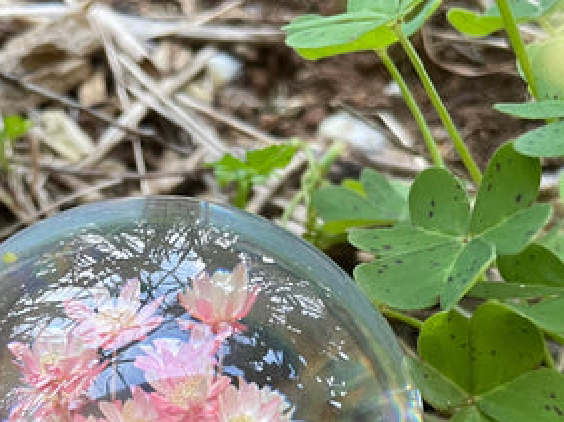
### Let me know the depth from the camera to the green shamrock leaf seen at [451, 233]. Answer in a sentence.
Seen from the camera, the green shamrock leaf seen at [451, 233] lies at a depth of 26.2 cm.

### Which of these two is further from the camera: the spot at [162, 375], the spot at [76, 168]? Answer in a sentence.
For the spot at [162, 375] versus the spot at [76, 168], the deeper object is the spot at [76, 168].

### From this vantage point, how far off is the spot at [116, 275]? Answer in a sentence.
Looking through the camera, the spot at [116, 275] is about 22.3 cm away.

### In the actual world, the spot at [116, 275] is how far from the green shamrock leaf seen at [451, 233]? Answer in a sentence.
The distance separating the spot at [116, 275] and the green shamrock leaf seen at [451, 233] is roughly 6.5 cm.

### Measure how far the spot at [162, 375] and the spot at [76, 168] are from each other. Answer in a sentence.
distance from the spot at [162, 375] to the spot at [76, 168] is roughly 14.0 cm

